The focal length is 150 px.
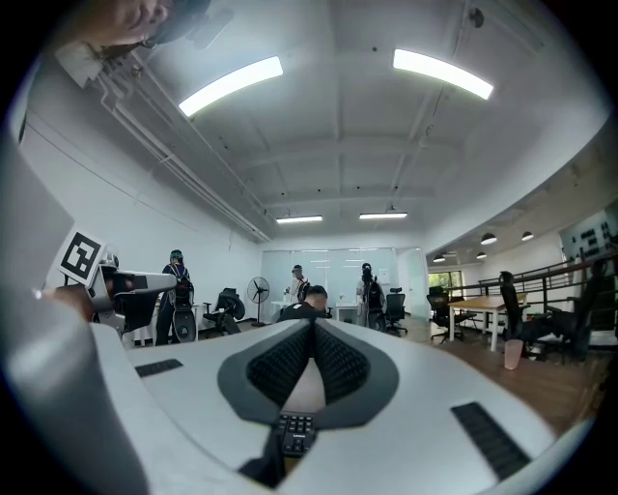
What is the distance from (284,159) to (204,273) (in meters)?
2.91

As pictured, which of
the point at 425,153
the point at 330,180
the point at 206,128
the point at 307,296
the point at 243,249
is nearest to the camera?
the point at 307,296

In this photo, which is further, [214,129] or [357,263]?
[357,263]

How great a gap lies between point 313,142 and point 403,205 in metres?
3.17

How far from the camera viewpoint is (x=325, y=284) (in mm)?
4187

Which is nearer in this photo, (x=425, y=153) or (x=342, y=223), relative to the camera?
(x=425, y=153)

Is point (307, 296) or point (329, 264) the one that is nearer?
point (307, 296)

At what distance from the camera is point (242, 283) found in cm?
392.7

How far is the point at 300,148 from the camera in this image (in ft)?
8.20

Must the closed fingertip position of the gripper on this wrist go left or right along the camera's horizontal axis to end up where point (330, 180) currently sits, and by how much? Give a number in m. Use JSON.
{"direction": "right", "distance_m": 0.447}

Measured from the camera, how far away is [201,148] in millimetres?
2087

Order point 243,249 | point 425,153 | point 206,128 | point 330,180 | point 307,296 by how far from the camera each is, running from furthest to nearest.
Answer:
point 243,249 → point 330,180 → point 425,153 → point 206,128 → point 307,296

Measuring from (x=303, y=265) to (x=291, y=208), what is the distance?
1828 millimetres

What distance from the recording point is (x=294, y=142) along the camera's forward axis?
8.100 feet

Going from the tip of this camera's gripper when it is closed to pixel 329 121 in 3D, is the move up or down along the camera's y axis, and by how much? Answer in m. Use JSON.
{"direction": "up", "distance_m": 2.225}

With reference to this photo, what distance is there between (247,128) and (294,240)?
3371mm

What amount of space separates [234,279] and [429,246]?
18.601 ft

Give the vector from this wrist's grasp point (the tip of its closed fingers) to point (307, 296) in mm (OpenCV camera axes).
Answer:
(-43, 376, 1164)

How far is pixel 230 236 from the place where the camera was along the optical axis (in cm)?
361.3

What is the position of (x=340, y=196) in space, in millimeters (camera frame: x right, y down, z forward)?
(719, -1366, 3700)

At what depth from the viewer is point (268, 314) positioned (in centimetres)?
409.3

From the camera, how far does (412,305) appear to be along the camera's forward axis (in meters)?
3.92

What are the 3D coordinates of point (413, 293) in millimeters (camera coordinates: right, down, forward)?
(3126, 1398, 3916)

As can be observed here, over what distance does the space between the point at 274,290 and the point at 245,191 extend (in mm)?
2981

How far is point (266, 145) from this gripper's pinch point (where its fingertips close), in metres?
3.32

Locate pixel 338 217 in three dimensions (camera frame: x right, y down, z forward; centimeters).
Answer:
(84.2, -104.4, 475.0)

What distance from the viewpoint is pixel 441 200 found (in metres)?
2.96
